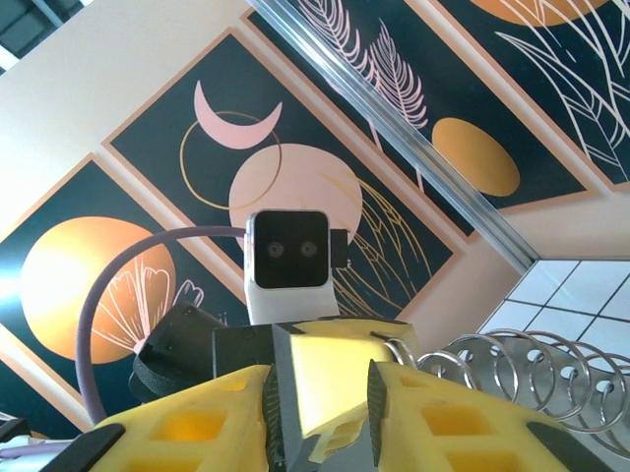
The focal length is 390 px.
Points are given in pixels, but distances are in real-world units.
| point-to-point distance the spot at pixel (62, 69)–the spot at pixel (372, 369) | 32.7 inches |
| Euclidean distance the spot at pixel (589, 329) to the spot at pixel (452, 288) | 11.0 inches |
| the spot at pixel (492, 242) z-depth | 30.5 inches |
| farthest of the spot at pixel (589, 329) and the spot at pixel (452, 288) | the spot at pixel (452, 288) |
